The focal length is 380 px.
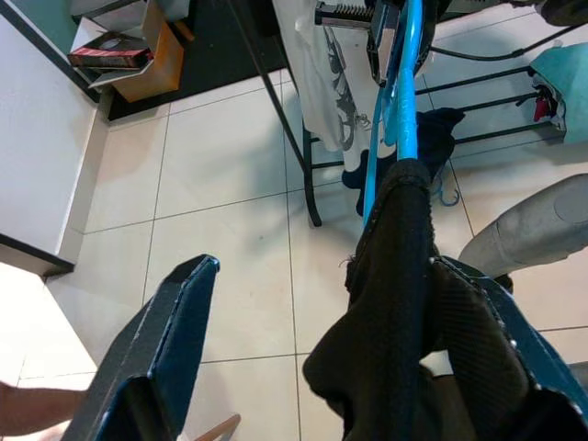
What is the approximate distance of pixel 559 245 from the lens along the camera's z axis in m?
0.452

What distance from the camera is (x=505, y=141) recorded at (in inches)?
40.78

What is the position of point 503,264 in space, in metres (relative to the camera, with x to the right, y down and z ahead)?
(0.307, 0.065, 0.545)

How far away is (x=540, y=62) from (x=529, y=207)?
70.5 cm

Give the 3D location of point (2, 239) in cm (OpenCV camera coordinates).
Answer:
(-86.0, 5.5, 108.1)

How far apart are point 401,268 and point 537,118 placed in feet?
3.866

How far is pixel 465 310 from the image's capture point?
0.274 feet

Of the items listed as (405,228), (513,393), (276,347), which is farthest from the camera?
(276,347)

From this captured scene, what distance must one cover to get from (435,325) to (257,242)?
112.7cm

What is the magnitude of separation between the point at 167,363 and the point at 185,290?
0.056 feet

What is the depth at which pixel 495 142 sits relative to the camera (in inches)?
41.22

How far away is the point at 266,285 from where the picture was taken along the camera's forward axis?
1.110 metres

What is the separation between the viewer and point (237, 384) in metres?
0.985

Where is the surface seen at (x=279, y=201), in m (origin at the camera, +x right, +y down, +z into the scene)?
(-0.056, -0.063, 1.257)

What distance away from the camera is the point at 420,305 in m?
0.091

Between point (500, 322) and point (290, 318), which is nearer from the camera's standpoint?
point (500, 322)

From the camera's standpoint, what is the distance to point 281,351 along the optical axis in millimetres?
995

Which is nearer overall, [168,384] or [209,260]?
[168,384]

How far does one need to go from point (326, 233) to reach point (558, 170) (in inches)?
24.88

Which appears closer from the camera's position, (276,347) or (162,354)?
(162,354)

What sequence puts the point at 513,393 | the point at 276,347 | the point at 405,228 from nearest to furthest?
the point at 513,393
the point at 405,228
the point at 276,347

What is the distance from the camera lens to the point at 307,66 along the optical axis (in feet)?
2.265
